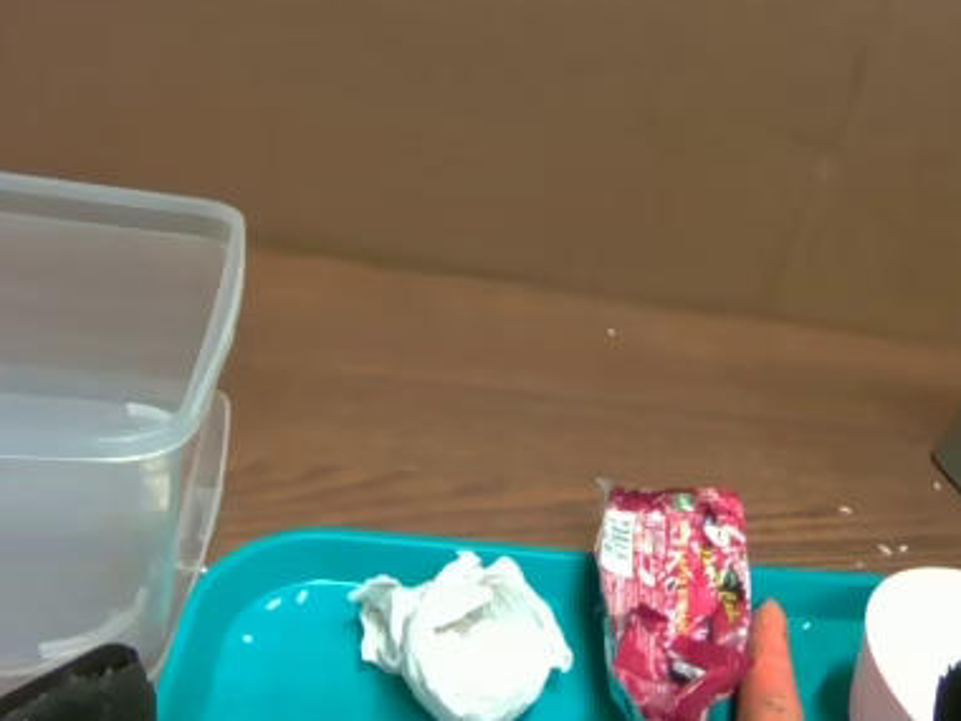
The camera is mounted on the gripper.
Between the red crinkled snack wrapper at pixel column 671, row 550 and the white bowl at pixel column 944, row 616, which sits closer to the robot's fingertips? red crinkled snack wrapper
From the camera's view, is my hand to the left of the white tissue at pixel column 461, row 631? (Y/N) N
